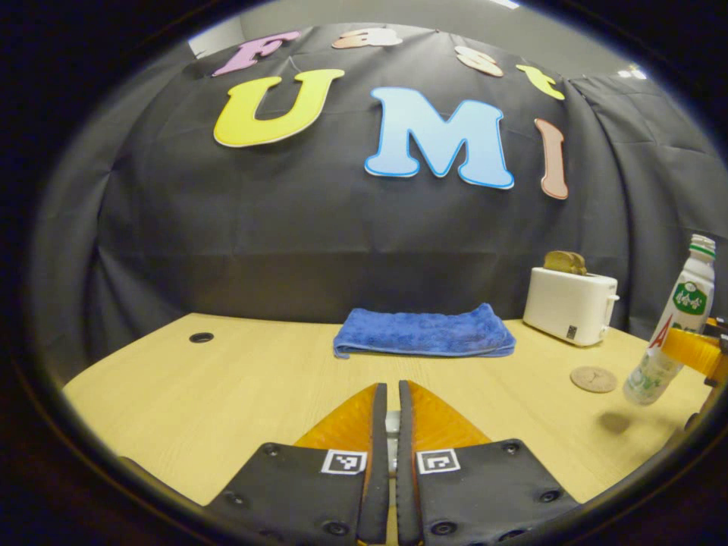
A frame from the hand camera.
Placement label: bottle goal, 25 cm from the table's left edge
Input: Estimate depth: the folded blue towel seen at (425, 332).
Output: 0.450 metres
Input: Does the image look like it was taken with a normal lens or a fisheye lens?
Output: It looks like a fisheye view, with curved edges and dark corners.
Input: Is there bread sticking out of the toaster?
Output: Yes, there is.
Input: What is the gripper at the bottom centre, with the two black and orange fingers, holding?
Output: Nothing that can be clearly seen
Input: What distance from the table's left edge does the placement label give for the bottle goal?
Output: The label gives 25 cm.
